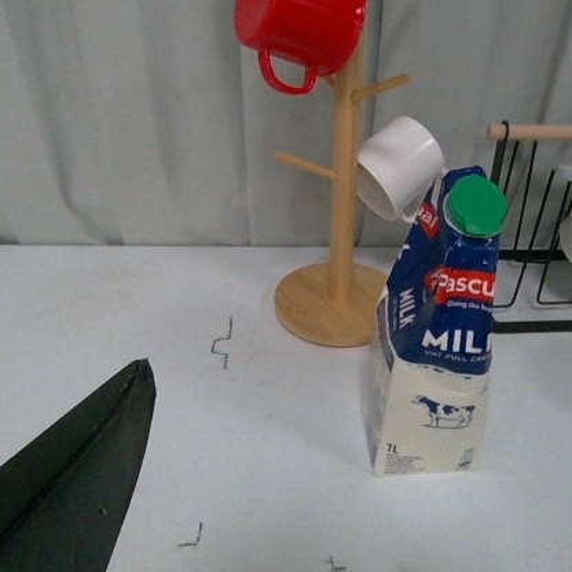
Trimming a strip off just one side edge, which side, left or right, would you crop to cut out the cap at pixel (476, 201) but keep the red mug?
right

Measured horizontally, which side edge of the photo is a longer distance from the cap at pixel (476, 201): left or right?
left

